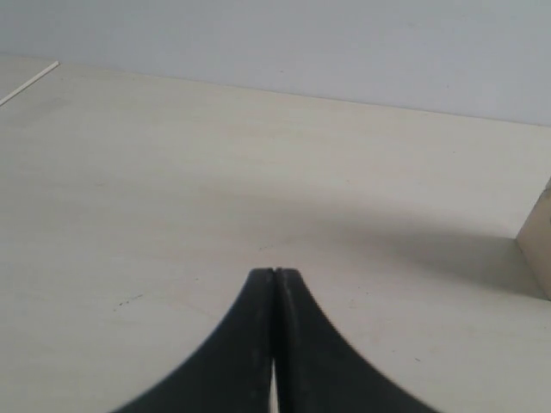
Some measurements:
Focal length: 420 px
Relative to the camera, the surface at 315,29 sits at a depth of 23.7 inches.
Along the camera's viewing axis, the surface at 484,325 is 13.1 inches out.
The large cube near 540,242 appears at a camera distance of 15.2 inches.
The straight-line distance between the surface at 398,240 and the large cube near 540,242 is 4.9 inches.
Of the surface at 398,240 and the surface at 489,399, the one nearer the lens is the surface at 489,399.
